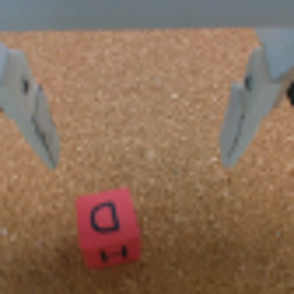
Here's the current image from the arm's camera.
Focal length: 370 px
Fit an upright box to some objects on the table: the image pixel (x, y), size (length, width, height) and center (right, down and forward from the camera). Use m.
1. red letter cube: [106, 222]; [0.035, 0.035, 0.036]; [-0.024, 0.053, 0.234] m

